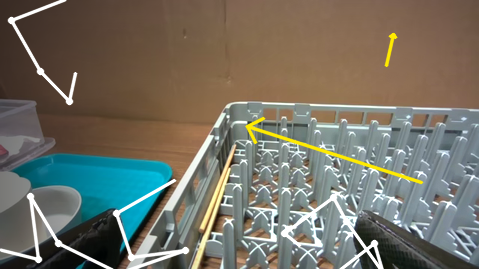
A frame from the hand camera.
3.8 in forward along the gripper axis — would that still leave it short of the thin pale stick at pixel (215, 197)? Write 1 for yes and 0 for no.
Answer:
1
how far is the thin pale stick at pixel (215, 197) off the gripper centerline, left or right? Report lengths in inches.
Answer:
left: 1.3
